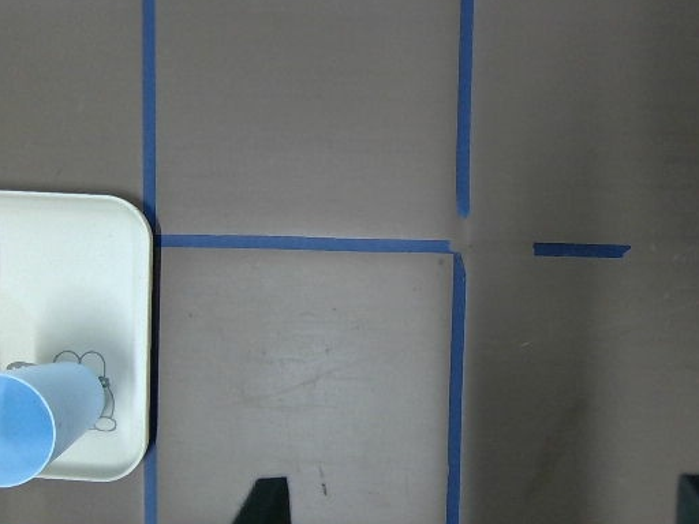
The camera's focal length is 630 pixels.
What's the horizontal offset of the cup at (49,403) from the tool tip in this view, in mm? 267 mm to the left
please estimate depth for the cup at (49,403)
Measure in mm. approx. 414 mm
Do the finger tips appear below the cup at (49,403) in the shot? yes
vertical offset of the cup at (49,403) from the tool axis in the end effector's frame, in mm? 65 mm down
